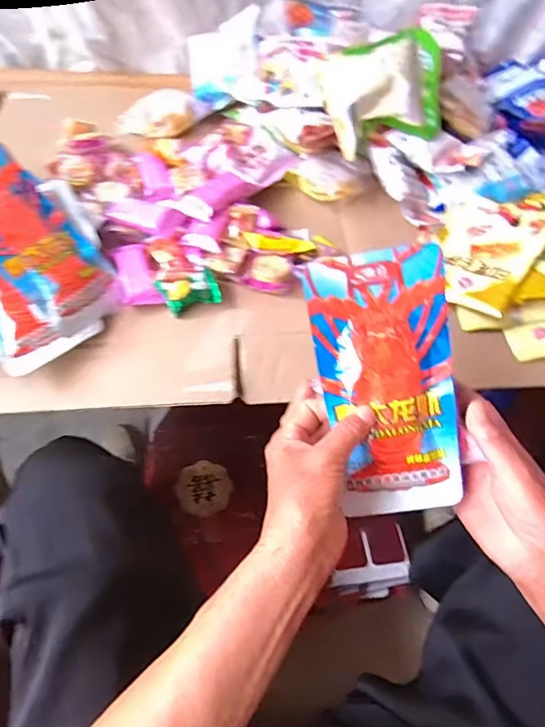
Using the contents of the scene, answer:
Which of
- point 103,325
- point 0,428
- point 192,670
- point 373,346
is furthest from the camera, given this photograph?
point 0,428

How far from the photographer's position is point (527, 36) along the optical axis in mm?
774

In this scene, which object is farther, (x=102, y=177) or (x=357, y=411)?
(x=102, y=177)

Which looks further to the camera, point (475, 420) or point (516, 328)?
point (516, 328)

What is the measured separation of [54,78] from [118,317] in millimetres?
503

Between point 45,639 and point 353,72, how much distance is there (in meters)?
0.651

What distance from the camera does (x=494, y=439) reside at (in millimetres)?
346

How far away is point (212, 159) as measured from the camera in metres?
0.601

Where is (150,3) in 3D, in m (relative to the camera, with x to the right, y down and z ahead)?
(-0.180, -0.532, 0.705)

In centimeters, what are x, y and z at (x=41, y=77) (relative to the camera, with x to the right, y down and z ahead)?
(-36.2, -44.7, 74.5)

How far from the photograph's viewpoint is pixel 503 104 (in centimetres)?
68.0

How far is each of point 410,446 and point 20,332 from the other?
36.9 centimetres

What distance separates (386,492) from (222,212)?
351mm

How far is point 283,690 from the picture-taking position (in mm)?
728

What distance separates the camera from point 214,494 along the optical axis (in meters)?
0.744

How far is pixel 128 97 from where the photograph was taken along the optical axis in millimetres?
763

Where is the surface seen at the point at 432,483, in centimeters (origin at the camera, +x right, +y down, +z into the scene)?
(12.5, 9.4, 37.3)

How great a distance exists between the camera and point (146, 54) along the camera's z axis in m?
0.757

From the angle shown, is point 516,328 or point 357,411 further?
point 516,328

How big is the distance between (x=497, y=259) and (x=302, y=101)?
1.021ft

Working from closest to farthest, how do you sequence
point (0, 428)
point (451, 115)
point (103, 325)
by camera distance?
1. point (103, 325)
2. point (451, 115)
3. point (0, 428)

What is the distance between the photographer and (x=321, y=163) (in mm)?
621

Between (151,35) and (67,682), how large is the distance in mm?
837
